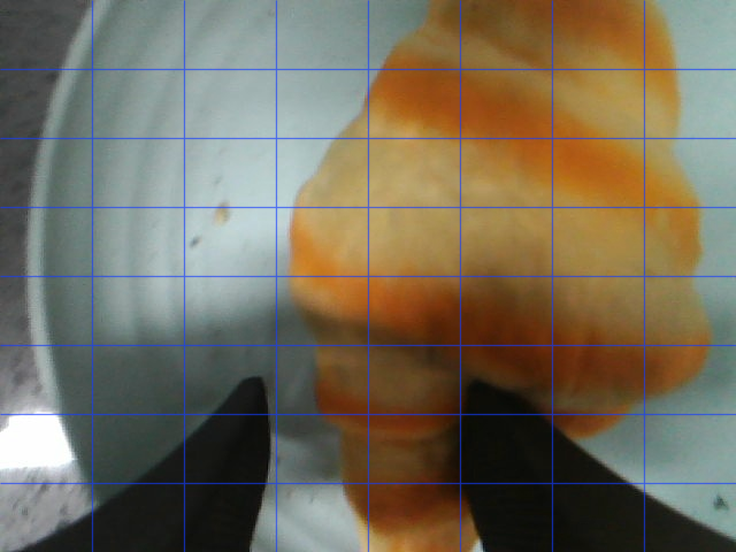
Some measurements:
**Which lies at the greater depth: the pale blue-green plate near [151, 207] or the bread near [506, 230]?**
The pale blue-green plate.

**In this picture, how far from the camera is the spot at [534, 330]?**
0.098 metres.

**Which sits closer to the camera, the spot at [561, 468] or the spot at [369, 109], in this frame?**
The spot at [561, 468].

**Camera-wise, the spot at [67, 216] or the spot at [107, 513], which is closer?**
The spot at [107, 513].

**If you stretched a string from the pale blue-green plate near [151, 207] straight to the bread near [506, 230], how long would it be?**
0.080 metres.

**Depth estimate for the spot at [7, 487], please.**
0.136 metres.

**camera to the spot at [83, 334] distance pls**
0.119 metres.

